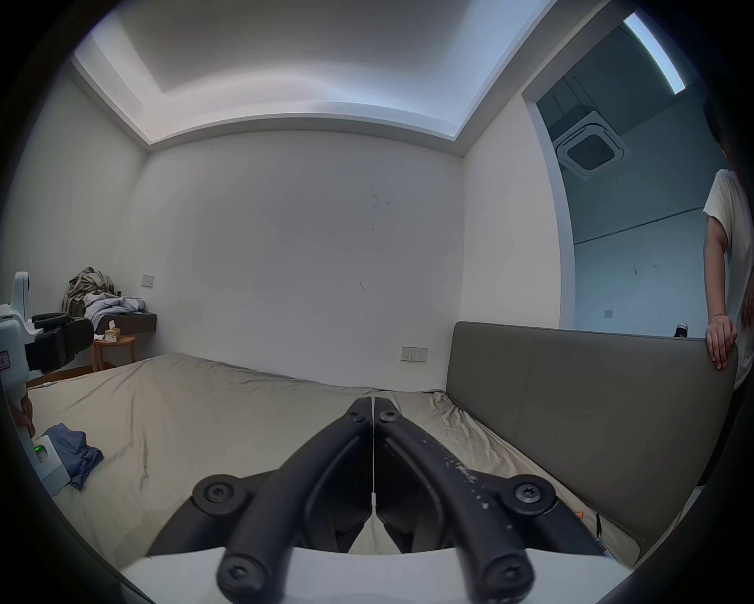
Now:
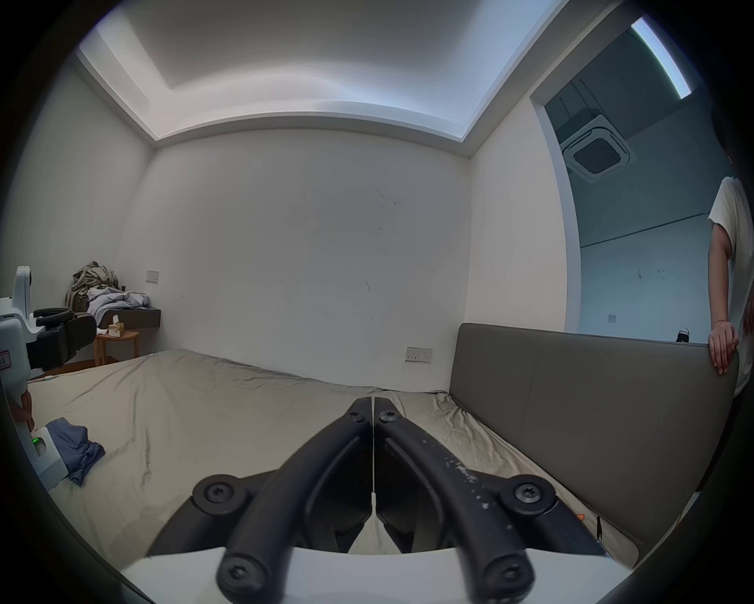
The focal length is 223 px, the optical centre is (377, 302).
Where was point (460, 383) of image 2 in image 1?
[456, 381]
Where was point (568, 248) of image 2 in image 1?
[561, 245]
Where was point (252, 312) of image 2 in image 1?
[247, 315]
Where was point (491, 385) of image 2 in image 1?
[487, 383]
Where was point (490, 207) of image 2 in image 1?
[483, 206]
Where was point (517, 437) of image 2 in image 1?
[513, 435]
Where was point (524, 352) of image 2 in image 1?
[519, 350]
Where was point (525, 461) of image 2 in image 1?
[523, 460]
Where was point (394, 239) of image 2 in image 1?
[388, 239]
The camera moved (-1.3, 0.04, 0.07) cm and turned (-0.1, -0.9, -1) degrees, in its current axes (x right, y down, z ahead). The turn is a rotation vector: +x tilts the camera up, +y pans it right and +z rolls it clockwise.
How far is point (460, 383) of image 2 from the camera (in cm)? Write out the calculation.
In image 1: (456, 381)
Lens distortion: too large to triangulate
Depth by eye ~ 125.8 cm
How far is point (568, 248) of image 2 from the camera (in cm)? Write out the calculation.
In image 1: (561, 245)
Lens distortion: too large to triangulate
Depth by eye ~ 65.1 cm
